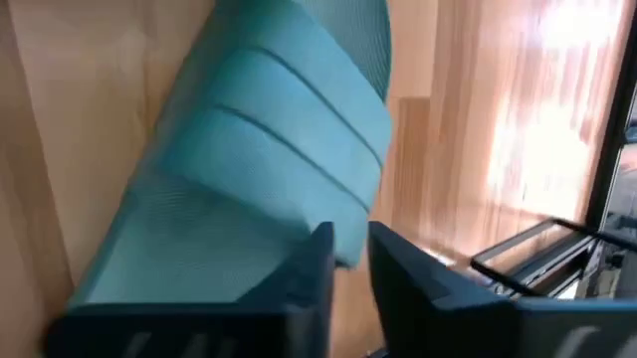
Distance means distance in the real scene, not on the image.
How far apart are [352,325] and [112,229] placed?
0.18 m

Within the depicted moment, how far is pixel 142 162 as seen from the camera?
0.426 ft

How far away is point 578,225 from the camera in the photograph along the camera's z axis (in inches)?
16.11

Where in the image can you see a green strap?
(289, 149)

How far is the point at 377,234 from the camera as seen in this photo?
9.5 centimetres

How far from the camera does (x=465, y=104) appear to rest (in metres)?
0.25

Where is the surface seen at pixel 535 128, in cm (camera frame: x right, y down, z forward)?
(22.4, -5.4, 33.2)

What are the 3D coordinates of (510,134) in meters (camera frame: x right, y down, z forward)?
(0.181, -0.044, 0.304)

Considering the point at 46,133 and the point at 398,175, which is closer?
the point at 46,133

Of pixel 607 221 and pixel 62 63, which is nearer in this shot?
pixel 62 63

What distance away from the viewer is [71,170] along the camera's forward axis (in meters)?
0.12

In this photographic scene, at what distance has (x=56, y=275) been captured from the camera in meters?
0.13

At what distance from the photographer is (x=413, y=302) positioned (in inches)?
2.63

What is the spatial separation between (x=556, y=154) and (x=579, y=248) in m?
0.17

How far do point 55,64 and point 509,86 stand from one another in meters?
0.32

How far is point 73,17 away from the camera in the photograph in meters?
0.11

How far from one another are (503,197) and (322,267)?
1.030 feet

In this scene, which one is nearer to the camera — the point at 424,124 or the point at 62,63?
the point at 62,63
